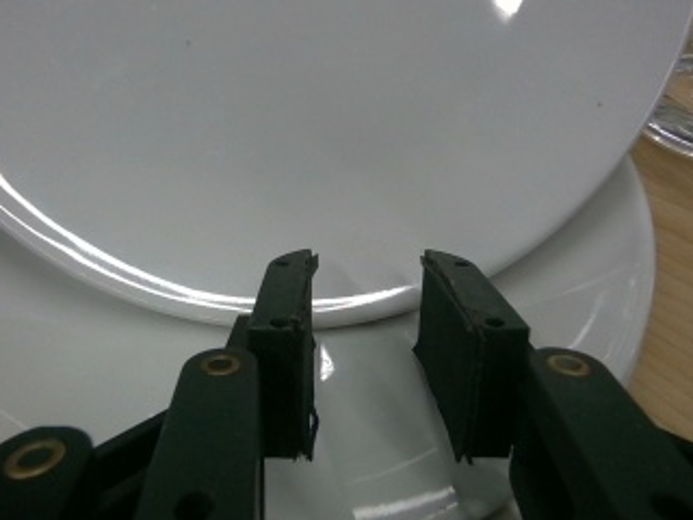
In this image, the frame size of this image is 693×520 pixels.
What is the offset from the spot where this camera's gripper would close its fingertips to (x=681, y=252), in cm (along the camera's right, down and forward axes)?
(9.7, -0.9, 3.4)

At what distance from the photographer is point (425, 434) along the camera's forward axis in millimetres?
88

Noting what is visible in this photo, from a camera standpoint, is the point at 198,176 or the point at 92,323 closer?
the point at 92,323

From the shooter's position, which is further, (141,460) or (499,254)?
(499,254)

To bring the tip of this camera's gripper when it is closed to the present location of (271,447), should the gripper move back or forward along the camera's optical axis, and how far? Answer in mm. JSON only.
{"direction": "back", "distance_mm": 39}

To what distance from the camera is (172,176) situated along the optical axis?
124 millimetres

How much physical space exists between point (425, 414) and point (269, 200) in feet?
0.22

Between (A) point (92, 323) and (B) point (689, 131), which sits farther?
(B) point (689, 131)

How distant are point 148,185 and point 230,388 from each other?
3.11 inches

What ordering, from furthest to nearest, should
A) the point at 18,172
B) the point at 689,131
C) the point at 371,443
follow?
the point at 689,131
the point at 18,172
the point at 371,443

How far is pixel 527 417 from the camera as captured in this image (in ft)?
0.22

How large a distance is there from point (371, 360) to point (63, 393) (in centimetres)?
7.2

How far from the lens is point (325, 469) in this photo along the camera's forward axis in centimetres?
9.3

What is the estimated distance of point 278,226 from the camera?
0.12 metres

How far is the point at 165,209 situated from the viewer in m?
0.12

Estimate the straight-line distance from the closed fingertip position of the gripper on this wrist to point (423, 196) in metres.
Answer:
0.03

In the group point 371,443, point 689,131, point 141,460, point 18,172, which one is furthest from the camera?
point 689,131

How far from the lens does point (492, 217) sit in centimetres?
11.3

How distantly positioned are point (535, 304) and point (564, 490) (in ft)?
0.16

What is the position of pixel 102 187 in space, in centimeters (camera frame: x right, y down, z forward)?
(-6.2, -1.8, 11.7)

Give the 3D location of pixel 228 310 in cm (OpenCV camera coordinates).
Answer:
(-2.6, 1.1, 10.3)

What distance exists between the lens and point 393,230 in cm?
11.6

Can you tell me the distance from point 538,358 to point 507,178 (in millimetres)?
62

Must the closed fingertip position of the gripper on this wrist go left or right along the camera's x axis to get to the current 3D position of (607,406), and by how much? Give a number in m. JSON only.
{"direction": "right", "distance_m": 0.028}

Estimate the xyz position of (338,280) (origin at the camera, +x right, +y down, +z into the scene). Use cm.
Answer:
(-0.2, 0.5, 10.4)

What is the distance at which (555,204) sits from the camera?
0.11 metres

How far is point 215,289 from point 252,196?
3.1 centimetres
